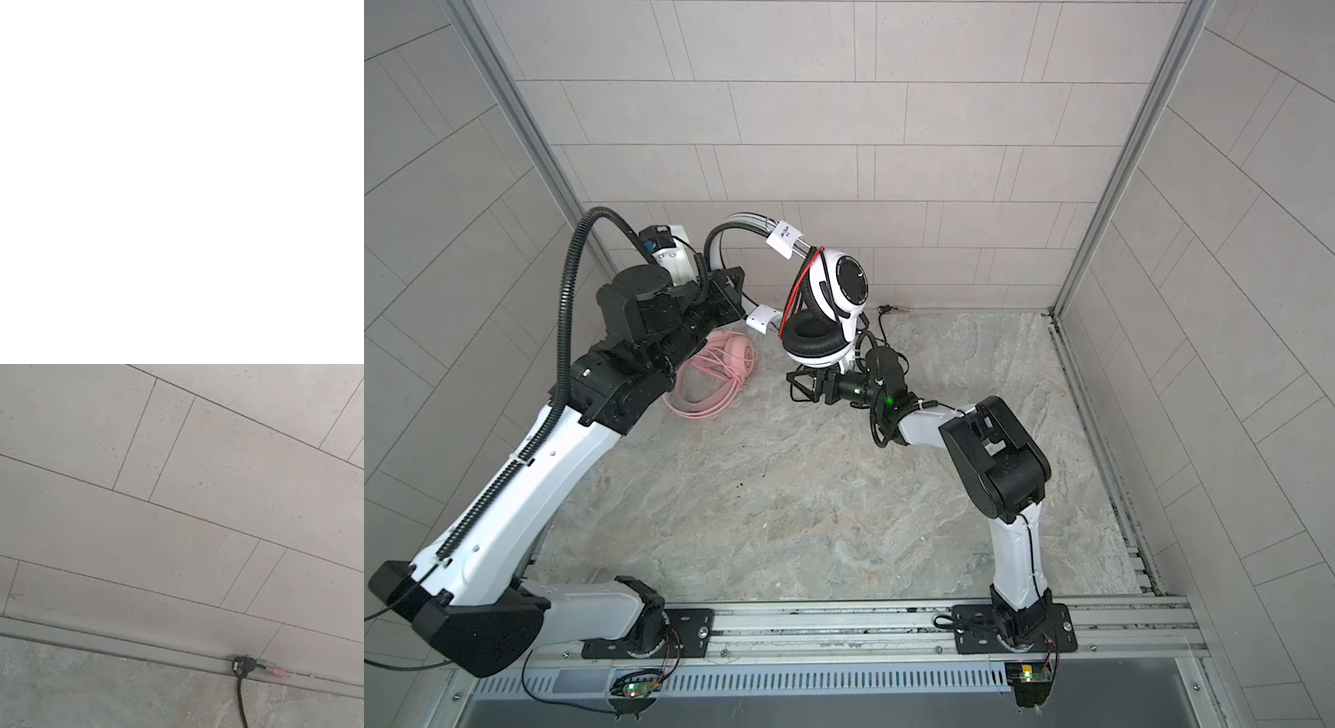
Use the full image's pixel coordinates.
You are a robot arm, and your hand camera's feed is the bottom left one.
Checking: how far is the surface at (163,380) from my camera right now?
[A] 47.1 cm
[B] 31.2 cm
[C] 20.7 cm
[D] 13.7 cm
A

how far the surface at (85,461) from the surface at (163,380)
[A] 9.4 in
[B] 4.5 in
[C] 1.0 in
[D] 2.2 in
B

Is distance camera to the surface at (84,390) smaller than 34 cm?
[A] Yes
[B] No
B

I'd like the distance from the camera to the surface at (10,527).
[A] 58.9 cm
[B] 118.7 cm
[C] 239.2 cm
A

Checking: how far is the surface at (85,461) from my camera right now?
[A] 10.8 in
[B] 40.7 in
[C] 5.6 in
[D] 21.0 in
D

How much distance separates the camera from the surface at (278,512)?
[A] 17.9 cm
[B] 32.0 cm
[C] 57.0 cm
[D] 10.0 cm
C

